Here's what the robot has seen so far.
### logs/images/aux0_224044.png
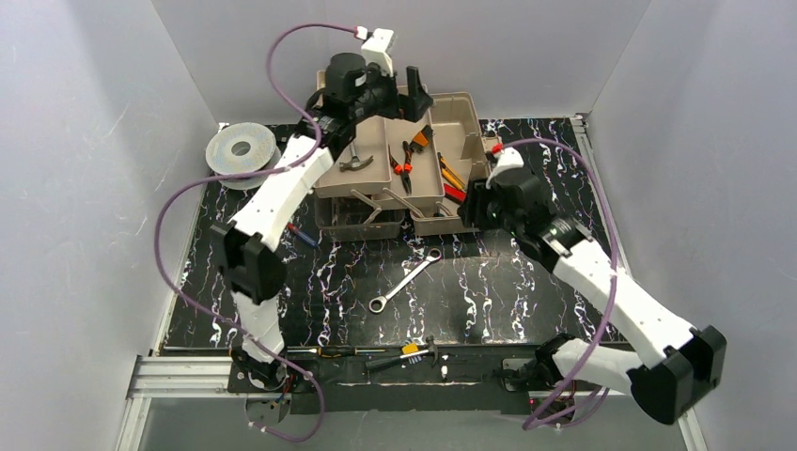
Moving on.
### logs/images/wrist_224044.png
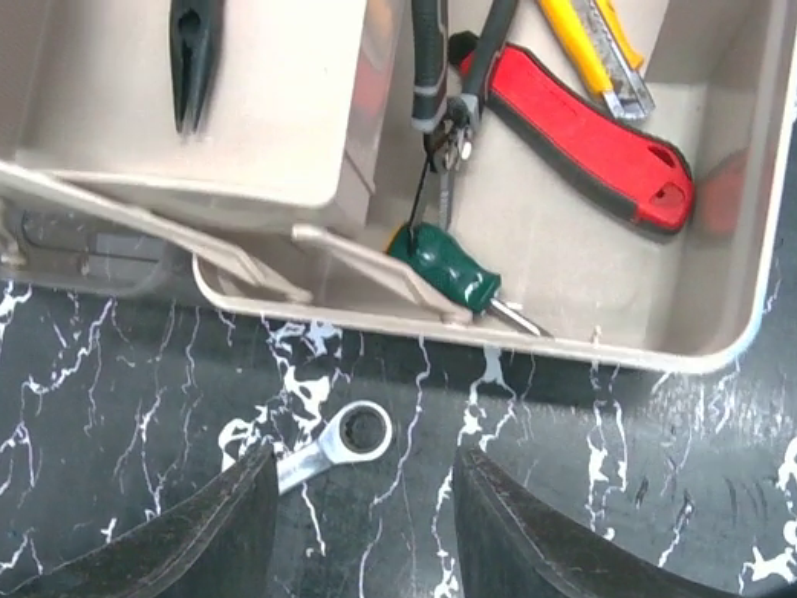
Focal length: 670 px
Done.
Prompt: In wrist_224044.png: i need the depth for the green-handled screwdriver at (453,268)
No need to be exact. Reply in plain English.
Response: Roughly 33 cm.

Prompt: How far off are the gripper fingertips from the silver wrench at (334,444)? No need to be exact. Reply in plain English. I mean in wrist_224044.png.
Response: That's about 21 cm.

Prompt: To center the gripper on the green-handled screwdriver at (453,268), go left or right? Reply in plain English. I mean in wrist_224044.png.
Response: Looks like right.

